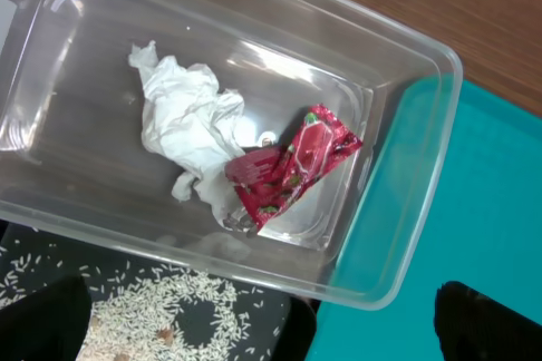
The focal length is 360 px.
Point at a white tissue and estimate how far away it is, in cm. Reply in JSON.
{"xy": [190, 115], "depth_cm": 26.1}
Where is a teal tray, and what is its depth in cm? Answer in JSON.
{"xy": [520, 238], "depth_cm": 38.5}
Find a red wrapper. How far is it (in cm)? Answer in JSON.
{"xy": [274, 173], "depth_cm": 28.8}
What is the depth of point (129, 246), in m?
0.209
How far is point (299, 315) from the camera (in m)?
0.331
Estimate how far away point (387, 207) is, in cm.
30.2
